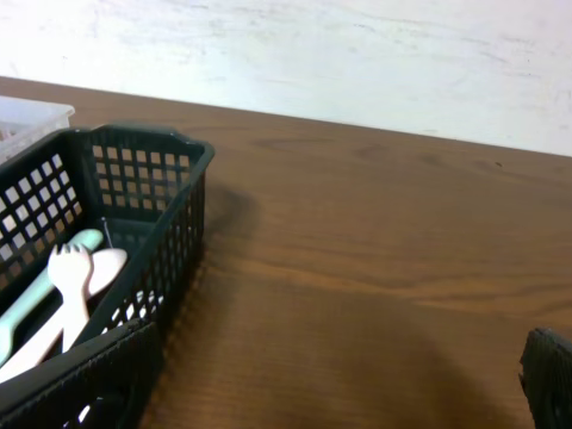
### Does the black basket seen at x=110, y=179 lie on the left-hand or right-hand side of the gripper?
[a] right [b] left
b

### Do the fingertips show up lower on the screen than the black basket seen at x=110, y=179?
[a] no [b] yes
b

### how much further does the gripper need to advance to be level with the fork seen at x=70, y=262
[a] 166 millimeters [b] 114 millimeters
a

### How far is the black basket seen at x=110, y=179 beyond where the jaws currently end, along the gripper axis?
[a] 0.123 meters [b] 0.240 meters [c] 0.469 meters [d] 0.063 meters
b

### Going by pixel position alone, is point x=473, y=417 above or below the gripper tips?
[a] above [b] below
b

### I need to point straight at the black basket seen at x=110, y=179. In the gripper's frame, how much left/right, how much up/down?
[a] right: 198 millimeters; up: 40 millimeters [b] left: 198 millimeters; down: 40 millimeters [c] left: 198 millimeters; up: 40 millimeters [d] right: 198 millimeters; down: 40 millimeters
b

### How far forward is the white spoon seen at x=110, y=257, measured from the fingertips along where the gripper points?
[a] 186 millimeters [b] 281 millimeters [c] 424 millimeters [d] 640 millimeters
a

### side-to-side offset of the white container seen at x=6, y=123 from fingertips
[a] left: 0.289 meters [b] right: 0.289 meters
a

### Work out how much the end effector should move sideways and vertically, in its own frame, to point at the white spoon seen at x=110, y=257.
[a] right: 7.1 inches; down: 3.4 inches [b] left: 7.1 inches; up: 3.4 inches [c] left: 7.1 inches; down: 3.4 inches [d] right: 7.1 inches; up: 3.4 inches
c

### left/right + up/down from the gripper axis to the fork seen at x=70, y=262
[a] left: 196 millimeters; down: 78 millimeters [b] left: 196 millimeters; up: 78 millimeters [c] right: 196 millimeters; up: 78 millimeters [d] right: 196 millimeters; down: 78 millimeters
a

